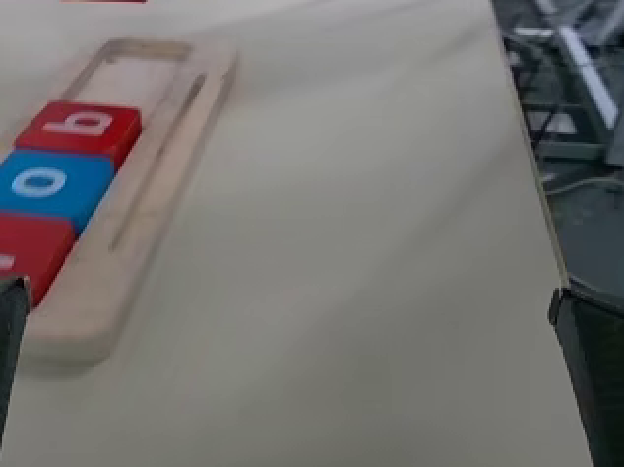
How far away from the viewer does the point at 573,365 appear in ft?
0.331

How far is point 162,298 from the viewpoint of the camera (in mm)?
175

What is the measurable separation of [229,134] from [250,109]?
1.9cm

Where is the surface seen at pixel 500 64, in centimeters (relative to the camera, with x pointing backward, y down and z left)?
(-30.5, -6.4, -7.1)

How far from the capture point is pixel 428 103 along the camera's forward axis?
0.274 metres

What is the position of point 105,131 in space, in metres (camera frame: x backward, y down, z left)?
(-0.215, -0.029, 0.058)

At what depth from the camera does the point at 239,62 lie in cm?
28.1

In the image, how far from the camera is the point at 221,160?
0.230 meters

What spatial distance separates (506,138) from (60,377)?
0.165 metres

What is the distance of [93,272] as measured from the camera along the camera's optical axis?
0.555 ft

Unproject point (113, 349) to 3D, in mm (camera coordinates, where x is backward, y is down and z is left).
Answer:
(-159, 25, 42)

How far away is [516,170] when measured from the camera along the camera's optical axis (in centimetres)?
23.8

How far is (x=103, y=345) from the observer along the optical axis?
0.155 m

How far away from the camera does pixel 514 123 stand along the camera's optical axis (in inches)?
10.44
